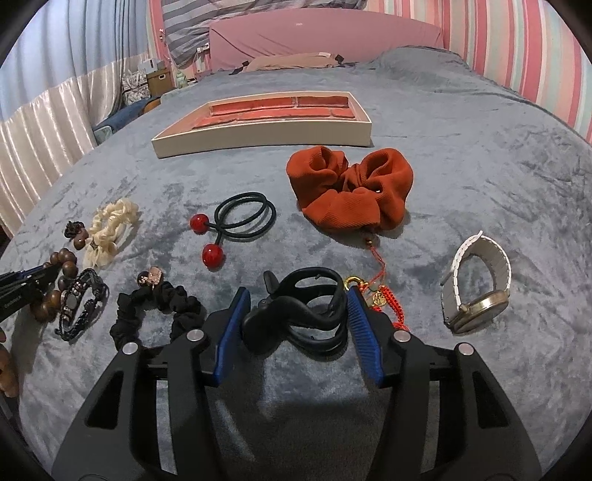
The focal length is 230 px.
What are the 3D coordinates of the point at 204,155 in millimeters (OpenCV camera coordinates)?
(-127, -112, 289)

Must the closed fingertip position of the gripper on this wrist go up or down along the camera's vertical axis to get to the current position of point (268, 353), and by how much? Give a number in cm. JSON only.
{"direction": "down", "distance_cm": 2.9}

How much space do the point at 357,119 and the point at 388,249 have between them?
0.28 meters

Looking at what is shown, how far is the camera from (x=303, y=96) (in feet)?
1.44

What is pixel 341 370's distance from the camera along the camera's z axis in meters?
0.10

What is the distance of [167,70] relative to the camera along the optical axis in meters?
1.53

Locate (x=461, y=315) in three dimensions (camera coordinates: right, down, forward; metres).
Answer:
(0.099, 0.048, 0.104)

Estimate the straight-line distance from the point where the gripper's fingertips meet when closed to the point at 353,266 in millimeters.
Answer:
48

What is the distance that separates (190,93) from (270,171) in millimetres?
984

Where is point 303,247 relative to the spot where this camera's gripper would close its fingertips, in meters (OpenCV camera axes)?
(0.004, -0.028, 0.035)

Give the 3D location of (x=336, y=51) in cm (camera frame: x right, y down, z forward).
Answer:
(31.9, -143.8, 133.9)

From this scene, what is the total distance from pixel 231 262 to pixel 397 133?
329 mm

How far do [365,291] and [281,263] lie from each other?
0.195ft

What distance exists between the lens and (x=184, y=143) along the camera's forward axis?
29.0 cm

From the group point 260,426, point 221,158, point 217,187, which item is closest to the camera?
point 260,426

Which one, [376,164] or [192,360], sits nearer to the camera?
[192,360]

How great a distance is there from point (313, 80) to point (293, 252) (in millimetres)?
840

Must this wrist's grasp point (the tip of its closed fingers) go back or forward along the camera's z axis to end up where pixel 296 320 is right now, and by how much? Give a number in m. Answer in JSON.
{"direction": "back", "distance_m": 0.034}

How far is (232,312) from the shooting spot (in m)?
0.09

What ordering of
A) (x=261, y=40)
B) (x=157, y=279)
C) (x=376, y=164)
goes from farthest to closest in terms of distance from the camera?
(x=261, y=40) → (x=376, y=164) → (x=157, y=279)

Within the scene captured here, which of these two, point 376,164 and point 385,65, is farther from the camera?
point 385,65

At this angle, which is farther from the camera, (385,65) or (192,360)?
(385,65)

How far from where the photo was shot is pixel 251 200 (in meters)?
0.20

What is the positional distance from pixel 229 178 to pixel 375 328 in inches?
8.27

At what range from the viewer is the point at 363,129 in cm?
26.6

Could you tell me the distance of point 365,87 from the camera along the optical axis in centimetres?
64.1

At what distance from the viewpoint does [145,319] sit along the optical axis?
0.406 feet
